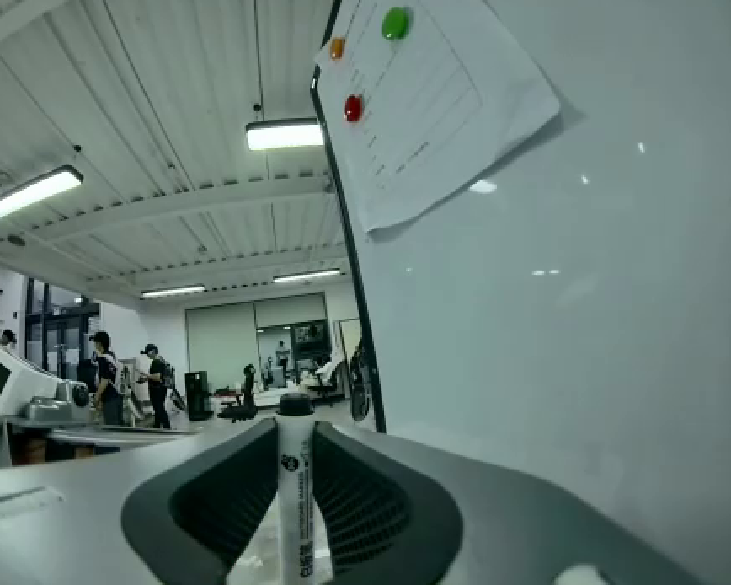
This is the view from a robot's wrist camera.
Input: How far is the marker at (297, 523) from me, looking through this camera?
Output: 92mm
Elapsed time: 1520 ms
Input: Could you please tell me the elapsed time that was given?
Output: 1520 ms
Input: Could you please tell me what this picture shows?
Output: A gripper holds a whiteboard marker upright next to a whiteboard, with several people and some office furniture in the room behind it.
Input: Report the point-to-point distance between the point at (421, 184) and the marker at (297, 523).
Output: 219mm
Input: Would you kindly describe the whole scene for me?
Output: In the foreground, dark ribbed gripper fingers hold a white marker with a dark cap. On the right is a large whiteboard with a sheet of paper held up by green, orange and red magnets. Behind, people stand in a bright room with a white ribbed ceiling, long lights and office chairs.
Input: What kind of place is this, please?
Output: It is an indoor workspace, like an office or lab.
